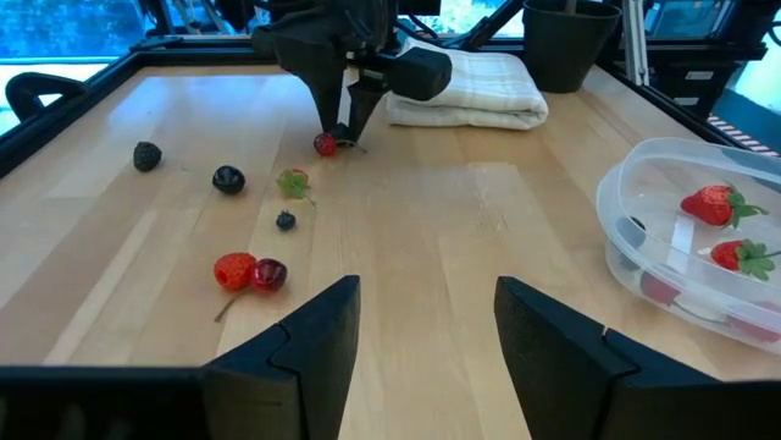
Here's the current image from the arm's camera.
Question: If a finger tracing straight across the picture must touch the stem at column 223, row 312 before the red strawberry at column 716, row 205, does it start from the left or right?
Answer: left

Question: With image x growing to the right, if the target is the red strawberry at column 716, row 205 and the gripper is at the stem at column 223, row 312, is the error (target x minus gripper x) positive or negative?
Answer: positive

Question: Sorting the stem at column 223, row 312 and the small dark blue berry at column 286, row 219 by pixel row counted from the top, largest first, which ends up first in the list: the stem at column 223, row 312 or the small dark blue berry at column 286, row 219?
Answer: the stem

